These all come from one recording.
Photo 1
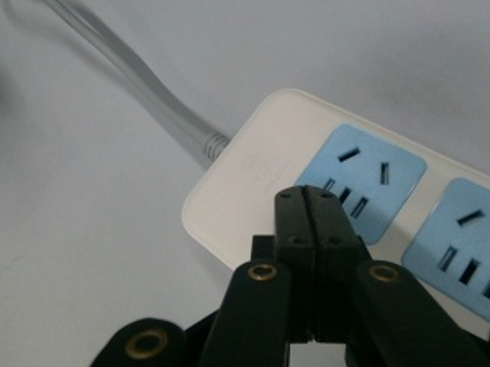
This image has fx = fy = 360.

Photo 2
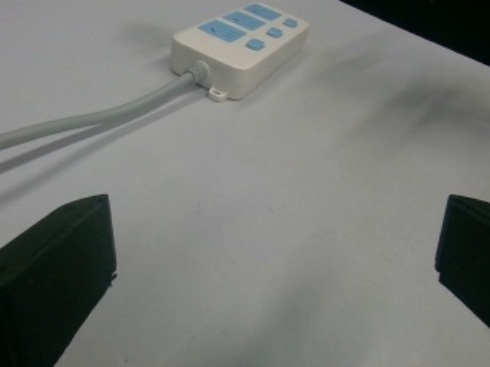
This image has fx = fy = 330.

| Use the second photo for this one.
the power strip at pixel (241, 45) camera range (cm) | 28 |
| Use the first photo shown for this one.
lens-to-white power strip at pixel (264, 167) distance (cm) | 13 |
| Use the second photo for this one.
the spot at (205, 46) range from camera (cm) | 26 |
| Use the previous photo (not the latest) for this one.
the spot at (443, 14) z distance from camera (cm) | 16 |
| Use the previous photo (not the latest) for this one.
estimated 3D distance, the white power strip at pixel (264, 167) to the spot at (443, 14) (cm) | 12 |
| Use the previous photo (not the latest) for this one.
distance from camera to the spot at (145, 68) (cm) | 22 |
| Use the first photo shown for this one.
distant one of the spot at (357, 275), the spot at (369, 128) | spot at (369, 128) |
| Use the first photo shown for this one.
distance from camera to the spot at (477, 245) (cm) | 10 |
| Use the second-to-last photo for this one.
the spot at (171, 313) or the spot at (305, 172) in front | spot at (305, 172) |
